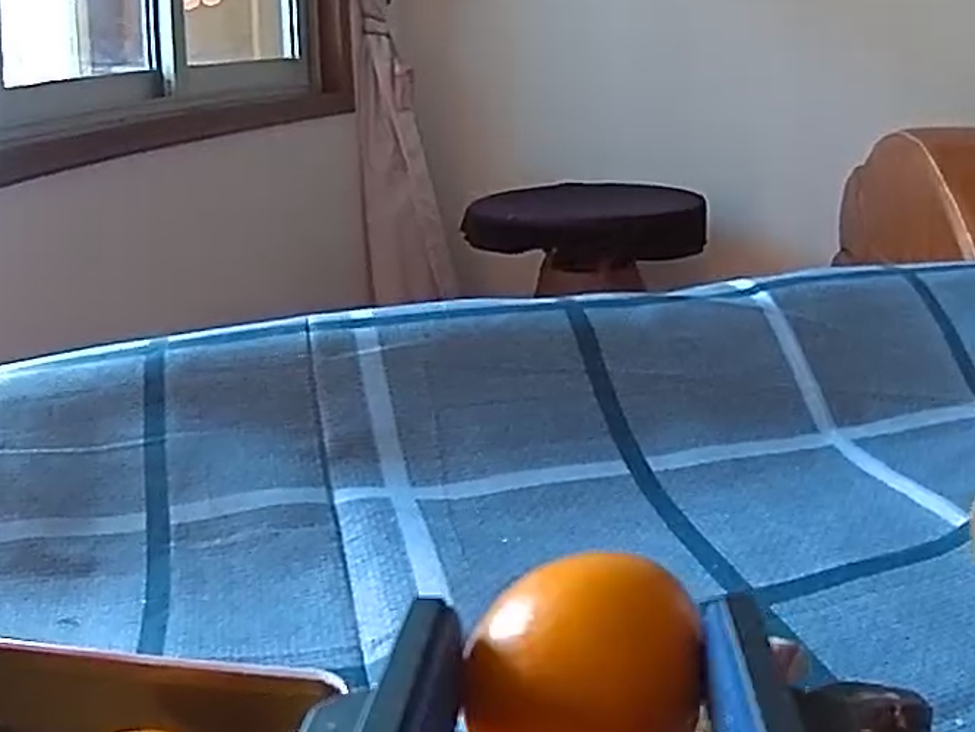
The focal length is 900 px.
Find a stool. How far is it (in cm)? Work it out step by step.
Pixel: (593, 230)
Edges: (466, 239), (704, 239)
Size in the image = 704 − 466 = 238 px
Real size ≈ 57.6 cm
Distance from the camera = focal length × real size / size in the image = 900 × 57.6 / 238 = 217.8 cm
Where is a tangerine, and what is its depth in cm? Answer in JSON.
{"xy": [586, 659], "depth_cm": 11.2}
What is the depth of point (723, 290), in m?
0.479
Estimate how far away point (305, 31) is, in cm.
212.0
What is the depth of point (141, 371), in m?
0.389
